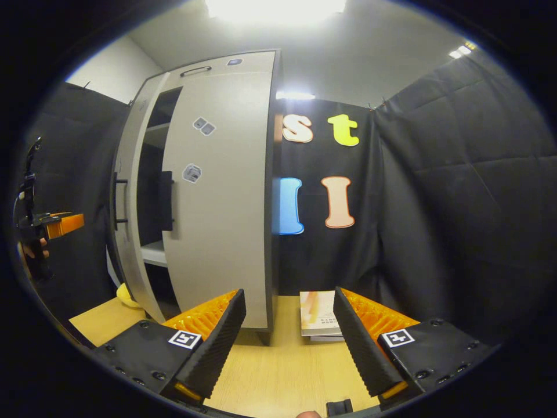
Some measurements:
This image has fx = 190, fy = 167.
Please determine whether pixel x=297, y=306 is closer to the camera than pixel x=260, y=324.
Nope.
Check whether the distance from the camera to pixel x=188, y=206 exceeds 200 mm.
Yep.
Along the viewing direction, how far away is pixel x=297, y=171? Reply in plain English.
It's about 915 mm away.
In this picture, how far from the camera is pixel x=144, y=133? Reply in plain English.
450 mm.
